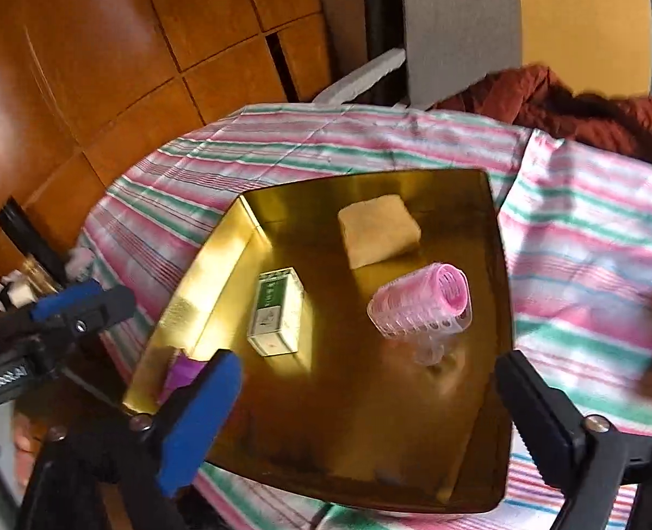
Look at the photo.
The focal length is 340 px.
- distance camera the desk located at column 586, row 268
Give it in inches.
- 8.8 in
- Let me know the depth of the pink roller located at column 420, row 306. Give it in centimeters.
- 20.1 cm
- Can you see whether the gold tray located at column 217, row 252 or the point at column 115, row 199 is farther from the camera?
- The point at column 115, row 199
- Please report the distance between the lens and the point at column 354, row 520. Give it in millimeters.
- 164 mm
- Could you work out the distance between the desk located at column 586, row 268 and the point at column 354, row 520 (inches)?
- 10.6 in
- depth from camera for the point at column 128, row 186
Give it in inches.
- 29.0 in
